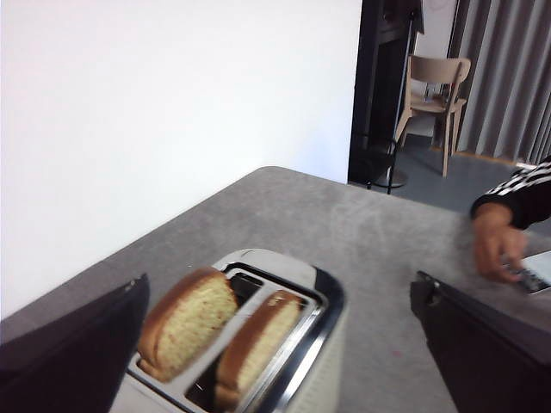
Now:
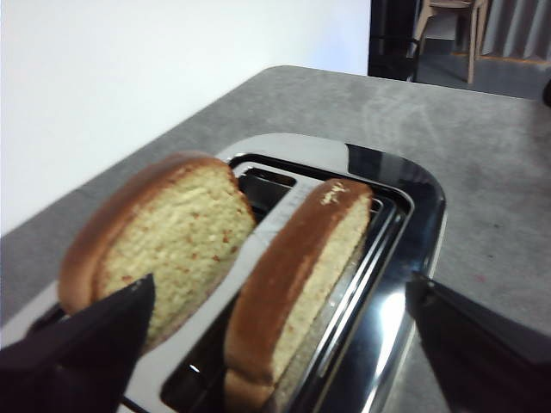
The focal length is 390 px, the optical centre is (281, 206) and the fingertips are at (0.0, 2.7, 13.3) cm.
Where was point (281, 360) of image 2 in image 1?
[244, 380]
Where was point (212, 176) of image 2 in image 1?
[216, 282]
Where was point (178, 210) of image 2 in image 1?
[197, 301]
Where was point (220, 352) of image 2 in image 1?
[214, 374]
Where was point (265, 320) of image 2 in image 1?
[237, 360]
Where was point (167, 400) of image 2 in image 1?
[188, 397]
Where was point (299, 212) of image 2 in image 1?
[259, 308]
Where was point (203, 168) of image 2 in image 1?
[212, 278]
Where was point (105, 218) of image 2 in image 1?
[164, 305]
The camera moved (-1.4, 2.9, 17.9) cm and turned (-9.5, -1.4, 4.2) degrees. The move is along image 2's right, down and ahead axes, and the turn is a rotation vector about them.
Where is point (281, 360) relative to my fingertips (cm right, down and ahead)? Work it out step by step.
Same point in image 1: (244, 380)
Lens distortion: small
With the camera's turn undone = (244, 380) rotated by (9.5, 1.4, -4.2) degrees = (265, 309)
Shift in y = 309 - 360 = -51 px
Pixels from centre = 309 - 206 = 103 px
Depth = (focal length * move down - pixels from centre * move ahead) / shift = (390 * 2.9 - 103 * 17.9) / (-51) = (1131 - 1843.7) / (-51) = -712.7 / (-51) = 14.0 cm
Right of the camera = (x - centre x) * depth / focal length = (281 - 281) * 14.0 / 390 = 0.0 cm
Down from the camera = (y - centre y) * depth / focal length = (360 - 206) * 14.0 / 390 = 5.5 cm
From the fingertips = (right, down, depth) - fingertips = (0.0, 5.5, 14.0) - (0.0, 2.7, 13.3) = (0.0, 2.8, 0.7) cm
Between the fingers? no
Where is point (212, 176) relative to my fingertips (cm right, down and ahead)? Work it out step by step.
Same point in image 1: (216, 282)
Lens distortion: small
With the camera's turn undone = (216, 282) rotated by (9.5, 1.4, -4.2) degrees = (230, 220)
Shift in y = 220 - 176 = 44 px
Pixels from centre = 220 - 206 = 14 px
Depth = (focal length * move down - pixels from centre * move ahead) / shift = (390 * 2.9 - 14 * 17.9) / 44 = (1131 - 250.6) / 44 = 880.4 / 44 = 20.0 cm
Right of the camera = (x - centre x) * depth / focal length = (212 - 281) * 20.0 / 390 = -3.5 cm
Down from the camera = (y - centre y) * depth / focal length = (176 - 206) * 20.0 / 390 = -1.5 cm
From the fingertips = (right, down, depth) - fingertips = (-3.5, -1.5, 20.0) - (0.0, 2.7, 13.3) = (-3.5, -4.2, 6.7) cm
Between the fingers? no
